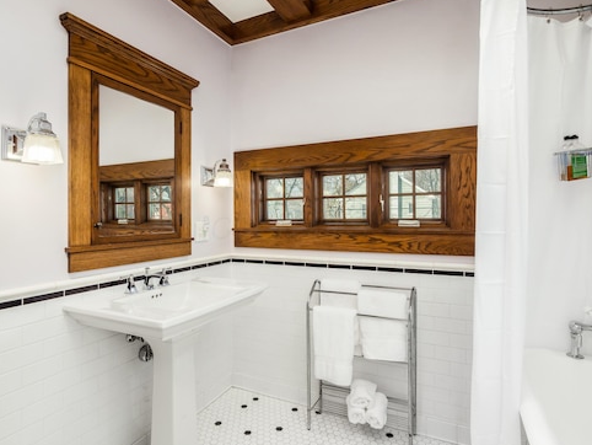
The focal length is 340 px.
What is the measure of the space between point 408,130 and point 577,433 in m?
1.64

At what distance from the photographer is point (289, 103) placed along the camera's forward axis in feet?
7.81

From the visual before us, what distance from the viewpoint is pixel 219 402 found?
2.35 metres

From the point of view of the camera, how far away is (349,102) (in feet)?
7.22

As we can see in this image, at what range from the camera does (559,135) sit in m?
1.69

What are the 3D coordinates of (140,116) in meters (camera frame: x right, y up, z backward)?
(-0.84, 0.57, -1.85)

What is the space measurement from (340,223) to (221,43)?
60.5 inches

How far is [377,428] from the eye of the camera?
196cm

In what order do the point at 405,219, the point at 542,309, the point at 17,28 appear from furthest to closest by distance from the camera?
the point at 405,219
the point at 542,309
the point at 17,28

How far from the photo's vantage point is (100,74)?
1618 millimetres

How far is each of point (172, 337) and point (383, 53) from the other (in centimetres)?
195

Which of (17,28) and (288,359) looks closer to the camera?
(17,28)

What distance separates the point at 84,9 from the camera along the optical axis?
1.56 meters

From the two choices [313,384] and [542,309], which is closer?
[542,309]

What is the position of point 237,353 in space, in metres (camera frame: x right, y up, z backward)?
(-0.43, -0.97, -2.54)

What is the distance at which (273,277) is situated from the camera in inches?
95.0

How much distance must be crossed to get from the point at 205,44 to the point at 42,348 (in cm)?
199

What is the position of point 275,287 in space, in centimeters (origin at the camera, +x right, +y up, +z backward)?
(-14, -45, -240)

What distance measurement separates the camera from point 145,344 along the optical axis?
1.77m

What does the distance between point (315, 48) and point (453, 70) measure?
0.89 meters

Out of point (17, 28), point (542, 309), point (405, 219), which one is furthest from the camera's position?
point (405, 219)

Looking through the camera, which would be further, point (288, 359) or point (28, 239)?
point (288, 359)

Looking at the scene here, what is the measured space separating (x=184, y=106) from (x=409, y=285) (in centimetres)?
174
